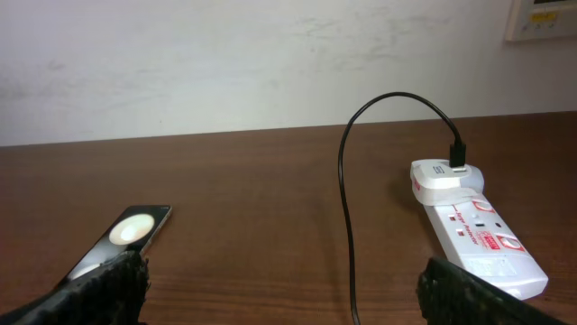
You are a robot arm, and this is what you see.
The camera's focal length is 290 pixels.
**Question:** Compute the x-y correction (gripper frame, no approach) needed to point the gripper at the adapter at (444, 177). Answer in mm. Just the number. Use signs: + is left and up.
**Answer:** -171, -76

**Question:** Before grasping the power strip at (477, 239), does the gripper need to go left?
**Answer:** No.

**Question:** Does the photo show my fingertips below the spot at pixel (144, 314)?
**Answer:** No.

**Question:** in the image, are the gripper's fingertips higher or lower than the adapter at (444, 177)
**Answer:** Lower.

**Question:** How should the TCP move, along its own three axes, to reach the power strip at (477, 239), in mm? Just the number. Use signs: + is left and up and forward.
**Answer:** -182, -112, 151

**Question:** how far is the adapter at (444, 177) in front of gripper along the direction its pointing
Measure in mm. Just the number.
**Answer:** 211

